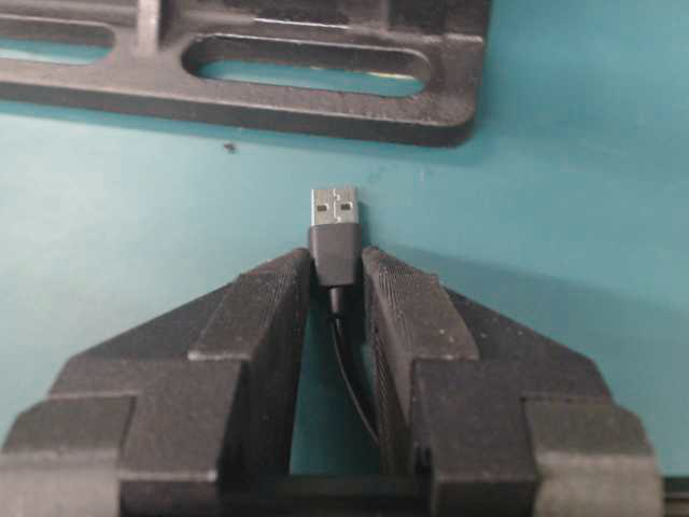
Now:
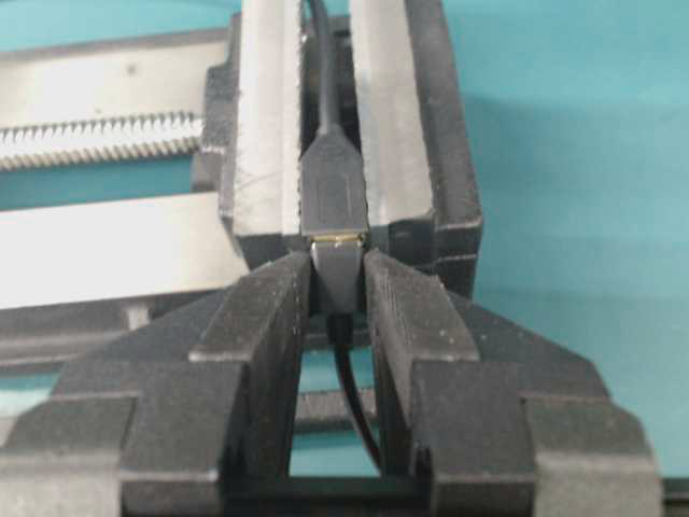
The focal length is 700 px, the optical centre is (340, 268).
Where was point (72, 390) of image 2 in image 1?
on the gripper
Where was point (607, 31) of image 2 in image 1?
out of view
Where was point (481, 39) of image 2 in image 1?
out of view
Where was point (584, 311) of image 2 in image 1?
[590, 52]
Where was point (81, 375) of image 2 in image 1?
on the gripper
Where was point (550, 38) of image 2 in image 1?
out of view
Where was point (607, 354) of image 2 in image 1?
[605, 90]
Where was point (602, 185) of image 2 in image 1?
out of view
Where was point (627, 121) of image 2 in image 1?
out of view
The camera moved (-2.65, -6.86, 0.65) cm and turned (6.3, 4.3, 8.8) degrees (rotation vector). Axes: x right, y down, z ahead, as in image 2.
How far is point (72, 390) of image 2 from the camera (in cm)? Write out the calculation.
Match in image 1: it moves with the camera, so can't triangulate
Depth ≈ 7.9 cm
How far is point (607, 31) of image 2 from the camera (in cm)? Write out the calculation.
Match in image 1: out of view, so can't triangulate
Depth ≈ 30.6 cm
